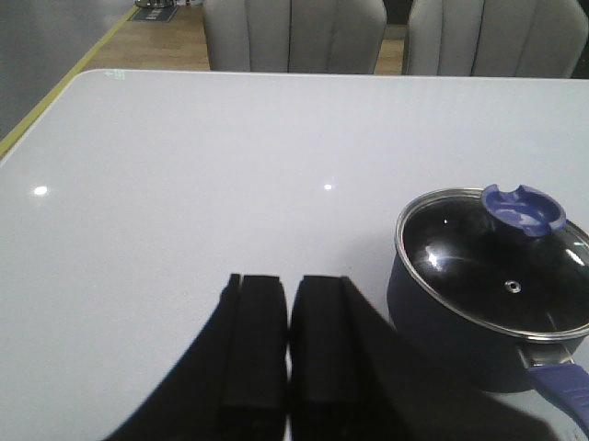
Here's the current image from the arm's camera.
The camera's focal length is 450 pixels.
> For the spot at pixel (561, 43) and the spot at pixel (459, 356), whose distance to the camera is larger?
the spot at pixel (561, 43)
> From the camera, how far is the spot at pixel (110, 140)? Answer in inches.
~25.6 in
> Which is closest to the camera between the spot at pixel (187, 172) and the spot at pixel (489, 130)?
the spot at pixel (187, 172)
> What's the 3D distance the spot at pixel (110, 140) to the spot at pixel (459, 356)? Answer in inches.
~21.0 in
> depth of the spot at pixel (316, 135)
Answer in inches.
~27.1 in
